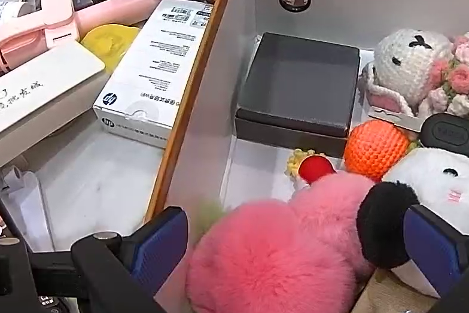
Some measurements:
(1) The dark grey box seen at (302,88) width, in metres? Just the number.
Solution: 0.073
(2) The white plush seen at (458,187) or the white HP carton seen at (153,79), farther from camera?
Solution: white HP carton
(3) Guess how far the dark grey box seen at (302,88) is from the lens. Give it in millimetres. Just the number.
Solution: 287
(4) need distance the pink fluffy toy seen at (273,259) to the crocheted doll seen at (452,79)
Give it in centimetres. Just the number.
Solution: 14.5
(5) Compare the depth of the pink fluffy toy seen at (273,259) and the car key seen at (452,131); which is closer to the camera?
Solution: pink fluffy toy
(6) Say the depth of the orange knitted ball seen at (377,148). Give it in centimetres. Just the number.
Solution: 25.9
